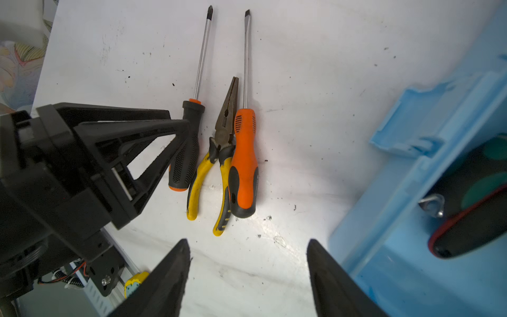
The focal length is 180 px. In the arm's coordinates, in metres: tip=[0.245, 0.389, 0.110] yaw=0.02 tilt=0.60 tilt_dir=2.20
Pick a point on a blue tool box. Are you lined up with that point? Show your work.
Blue tool box: at (439, 121)
Spot straight below the gripper: (279, 202)
Gap right in the image: about 0.095 m
Gap up in the image: about 0.063 m
Image right, in the arm's axes = (cos(yaw), sin(yaw)) = (cos(0.02), sin(0.02)) = (1.000, 0.020)
Image up, in the arm's axes = (-sin(yaw), cos(yaw)) = (-0.020, 1.000)
Move = gap right * image right + gap up * image up = 0.095 * (1.000, 0.020) + 0.063 * (-0.020, 1.000) = (0.094, 0.065) m
Target = tip + move = (0.245, 0.389) + (0.094, 0.065) = (0.339, 0.454) m
Length of the move = sqrt(0.094^2 + 0.065^2) = 0.114 m
Lined up (within 0.02 m)? 0.114 >= 0.02, so no
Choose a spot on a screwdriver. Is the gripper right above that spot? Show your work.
Screwdriver: at (243, 173)
Spot straight below the gripper: (279, 202)
Gap right in the image: about -0.027 m
Gap up in the image: about 0.031 m
Image right, in the arm's axes = (cos(yaw), sin(yaw)) = (cos(0.02), sin(0.02)) = (1.000, 0.020)
Image up, in the arm's axes = (-sin(yaw), cos(yaw)) = (-0.020, 1.000)
Move = gap right * image right + gap up * image up = -0.027 * (1.000, 0.020) + 0.031 * (-0.020, 1.000) = (-0.028, 0.030) m
Target = tip + move = (0.245, 0.389) + (-0.028, 0.030) = (0.217, 0.419) m
Length of the move = sqrt((-0.028)^2 + 0.030^2) = 0.041 m
Lined up (within 0.02 m)? 0.041 >= 0.02, so no
